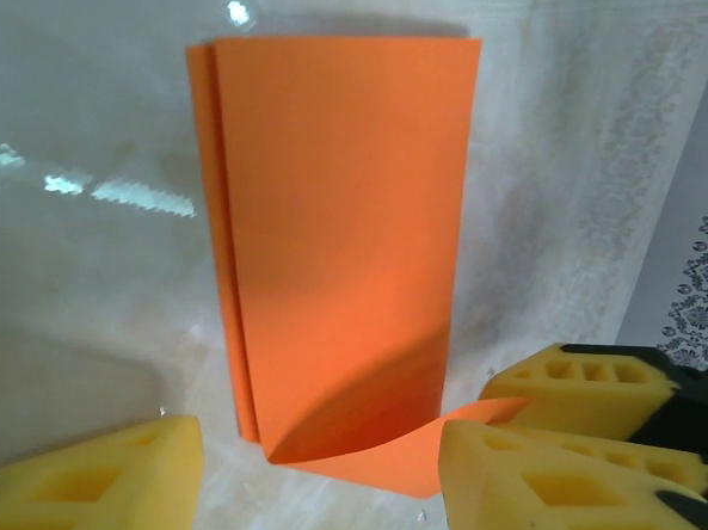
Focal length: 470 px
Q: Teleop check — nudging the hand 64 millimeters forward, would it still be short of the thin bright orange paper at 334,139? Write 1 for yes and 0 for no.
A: 0
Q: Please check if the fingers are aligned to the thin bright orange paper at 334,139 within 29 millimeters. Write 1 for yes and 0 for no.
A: 0
